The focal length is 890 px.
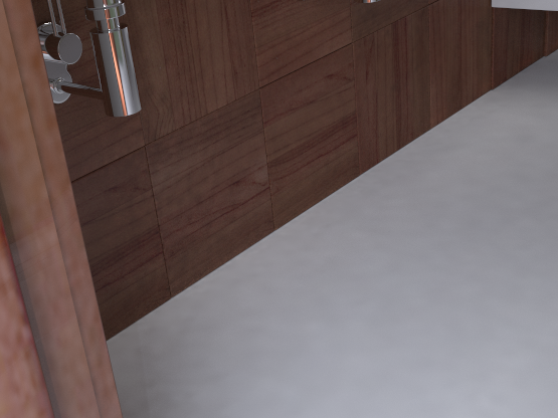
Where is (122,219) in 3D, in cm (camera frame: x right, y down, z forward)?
(-28, 2, 155)

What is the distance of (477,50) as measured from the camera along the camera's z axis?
2.44 meters

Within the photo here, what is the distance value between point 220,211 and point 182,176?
141 mm

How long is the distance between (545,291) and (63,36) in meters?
0.93

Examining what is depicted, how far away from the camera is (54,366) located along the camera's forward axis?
2.02 feet

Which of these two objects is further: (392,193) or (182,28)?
(392,193)

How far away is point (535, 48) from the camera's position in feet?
8.87

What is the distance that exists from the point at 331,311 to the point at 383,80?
2.34 feet

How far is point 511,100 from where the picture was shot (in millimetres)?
2464

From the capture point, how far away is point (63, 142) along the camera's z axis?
55.6 inches

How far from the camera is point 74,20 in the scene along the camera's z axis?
138 centimetres

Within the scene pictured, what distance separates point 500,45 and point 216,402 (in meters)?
1.52

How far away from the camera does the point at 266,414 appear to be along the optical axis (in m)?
1.36

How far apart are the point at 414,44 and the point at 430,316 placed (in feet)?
2.78

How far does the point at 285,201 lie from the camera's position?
1916mm

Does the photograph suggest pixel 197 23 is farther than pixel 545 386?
Yes

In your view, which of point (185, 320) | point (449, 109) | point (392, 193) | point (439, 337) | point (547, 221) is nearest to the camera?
point (439, 337)

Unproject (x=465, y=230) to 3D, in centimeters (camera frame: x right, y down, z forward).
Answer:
(37, 4, 184)

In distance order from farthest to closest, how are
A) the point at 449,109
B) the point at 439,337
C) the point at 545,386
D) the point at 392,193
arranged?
the point at 449,109 → the point at 392,193 → the point at 439,337 → the point at 545,386

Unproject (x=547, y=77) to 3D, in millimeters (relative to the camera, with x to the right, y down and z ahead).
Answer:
(743, -364, 2596)

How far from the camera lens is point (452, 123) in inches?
93.1

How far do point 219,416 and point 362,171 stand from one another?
910 millimetres

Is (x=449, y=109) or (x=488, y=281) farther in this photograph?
(x=449, y=109)
